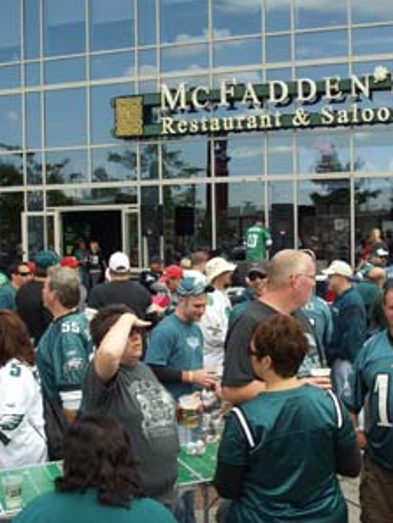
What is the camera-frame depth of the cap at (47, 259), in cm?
545.0
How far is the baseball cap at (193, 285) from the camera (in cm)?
415.0
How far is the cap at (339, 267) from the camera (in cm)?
560.0
